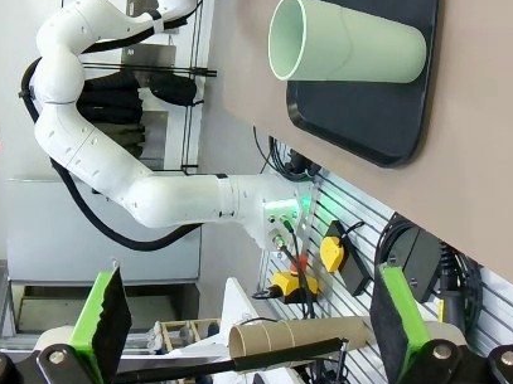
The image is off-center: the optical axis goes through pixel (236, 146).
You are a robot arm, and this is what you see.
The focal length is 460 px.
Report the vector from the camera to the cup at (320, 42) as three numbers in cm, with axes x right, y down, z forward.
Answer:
7.8, -10.2, 41.5
